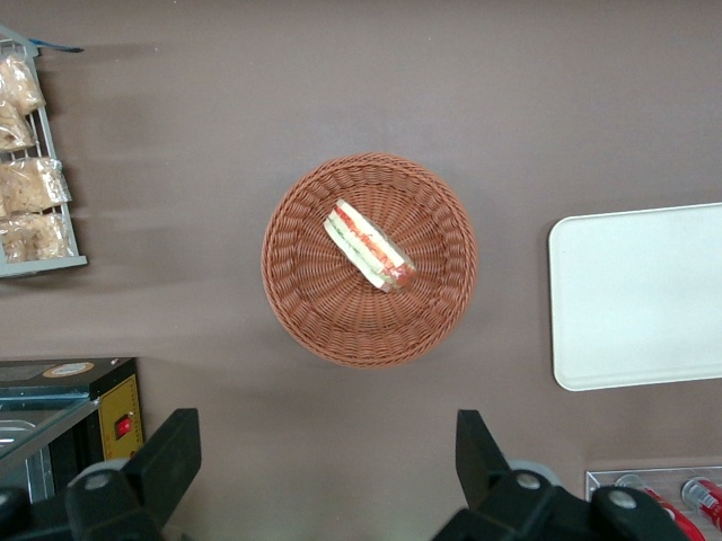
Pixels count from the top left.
Does the sandwich seen at [370, 246] or the tray seen at [637, 296] sit farther from the camera? Format: JSON
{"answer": "tray"}
Tell me the width of the basket seen at [295, 296] in the real world. (in cm) Format: JSON
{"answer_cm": 29.2}
need width of the sandwich seen at [370, 246]
(in cm) Format: JSON
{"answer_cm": 5.2}
Between the sandwich seen at [370, 246] and the basket seen at [295, 296], how far is it, in cm? Format: JSON
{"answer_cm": 15.6}
